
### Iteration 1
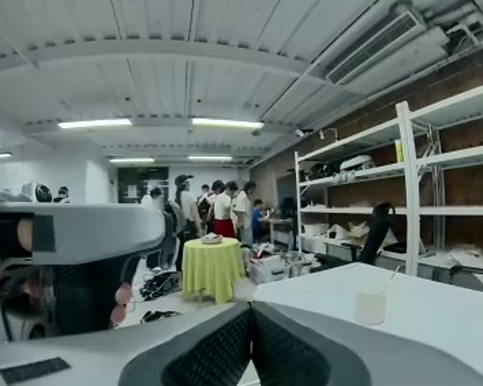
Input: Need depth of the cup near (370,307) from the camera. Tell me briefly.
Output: 1.5 feet from the camera.
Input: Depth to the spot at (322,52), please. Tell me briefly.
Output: Around 7.0 feet.

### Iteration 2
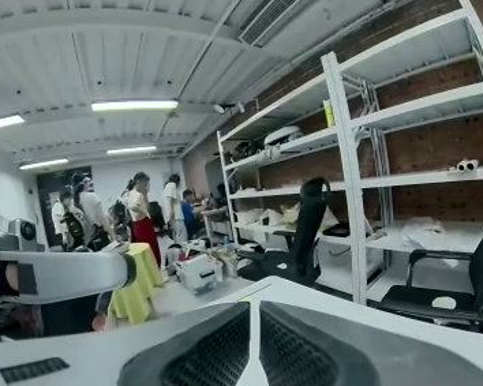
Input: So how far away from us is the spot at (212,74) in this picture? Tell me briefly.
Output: Depth: 9.7 feet.
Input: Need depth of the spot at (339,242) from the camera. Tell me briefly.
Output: Estimated at 4.9 feet.

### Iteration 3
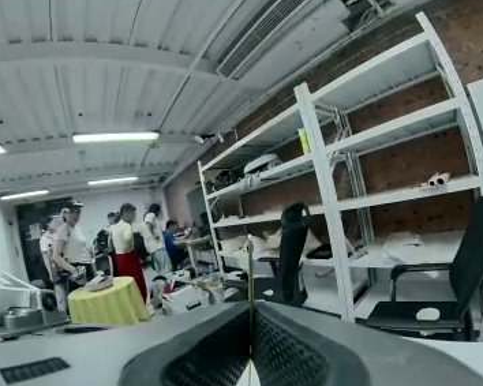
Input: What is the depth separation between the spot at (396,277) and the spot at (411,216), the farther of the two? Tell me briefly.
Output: Something like 1.8 feet.
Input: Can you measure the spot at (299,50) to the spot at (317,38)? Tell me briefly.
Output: ~0.7 feet
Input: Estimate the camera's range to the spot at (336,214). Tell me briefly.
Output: 4.6 feet or so.
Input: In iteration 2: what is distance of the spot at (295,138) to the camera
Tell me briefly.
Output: Its depth is about 6.8 feet.

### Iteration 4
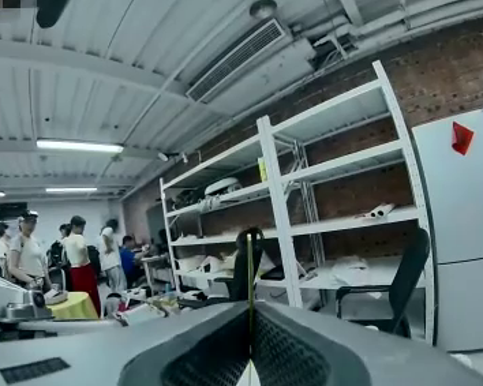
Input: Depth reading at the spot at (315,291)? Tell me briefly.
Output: Its depth is about 6.4 feet.
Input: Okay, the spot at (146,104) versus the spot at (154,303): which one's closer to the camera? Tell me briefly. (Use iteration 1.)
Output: The spot at (154,303), I think.
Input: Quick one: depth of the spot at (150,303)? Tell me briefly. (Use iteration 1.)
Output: That's 7.2 feet.
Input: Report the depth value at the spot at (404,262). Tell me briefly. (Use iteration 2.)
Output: The camera is 4.9 feet from the spot at (404,262).
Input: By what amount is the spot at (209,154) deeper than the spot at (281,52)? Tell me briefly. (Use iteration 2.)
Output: 9.7 feet.
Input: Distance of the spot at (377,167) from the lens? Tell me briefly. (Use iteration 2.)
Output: 5.4 feet, roughly.
